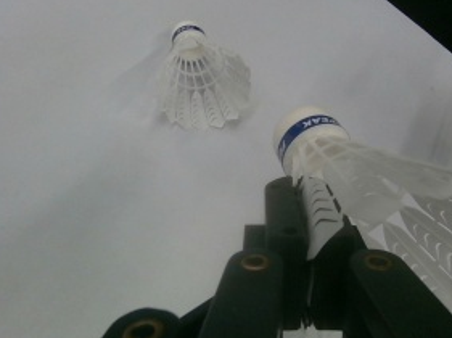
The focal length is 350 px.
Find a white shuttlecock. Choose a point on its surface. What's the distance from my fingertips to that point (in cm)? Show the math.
Where the fingertips would meet: pixel (292, 208), depth: about 11.4 cm
White shuttlecock: pixel (203, 73), depth: about 25.7 cm
Ahead = object depth - fingertip depth = 25.7 - 11.4 = 14.3 cm
Right of the fingertips: about -5.3 cm
Down from the fingertips: about -9.0 cm
Straight-line distance = sqrt(ahead^2 + right^2 + down^2) = sqrt(14.3^2 + (-5.3)^2 + (-9.0)^2) = 17.7 cm
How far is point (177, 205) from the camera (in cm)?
21.6
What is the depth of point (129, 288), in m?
0.19
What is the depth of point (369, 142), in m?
0.30
